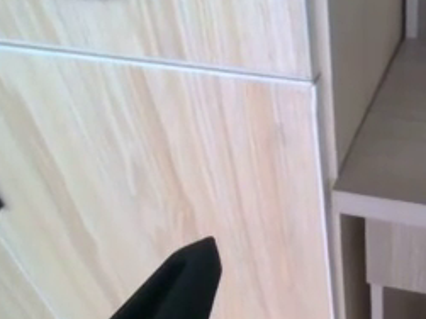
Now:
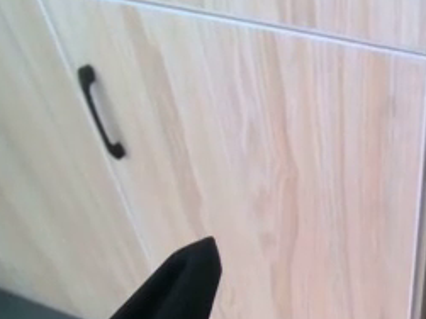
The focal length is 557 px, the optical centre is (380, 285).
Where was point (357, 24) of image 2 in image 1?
[228, 53]
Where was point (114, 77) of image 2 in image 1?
out of view
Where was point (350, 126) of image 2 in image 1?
[240, 158]
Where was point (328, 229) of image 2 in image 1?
[236, 265]
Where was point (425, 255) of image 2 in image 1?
[340, 281]
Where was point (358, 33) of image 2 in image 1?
[232, 61]
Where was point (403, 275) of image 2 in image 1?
[321, 304]
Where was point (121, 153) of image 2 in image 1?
out of view
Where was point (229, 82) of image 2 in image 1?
[103, 122]
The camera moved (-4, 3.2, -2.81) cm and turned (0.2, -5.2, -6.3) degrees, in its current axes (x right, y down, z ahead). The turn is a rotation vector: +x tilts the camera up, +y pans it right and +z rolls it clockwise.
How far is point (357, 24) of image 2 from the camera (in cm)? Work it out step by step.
Match in image 1: (228, 53)
Lens distortion: small
Corrected for the turn = (228, 53) rotated by (-0.2, 5.2, 6.3) degrees = (307, 47)
Disparity in x = 307 - 357 = -50 px
Pixels from centre = 307 - 380 = -73 px
Depth = (focal length * move right - pixels from centre * move ahead) / disparity = (557 * (-4) - (-73) * (-2.81)) / (-50) = (-2228 - 205.13) / (-50) = -2433.13 / (-50) = 48.7 cm
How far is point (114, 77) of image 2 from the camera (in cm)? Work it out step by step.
Match in image 1: out of view, so can't triangulate
Estimated depth ≈ 62.9 cm
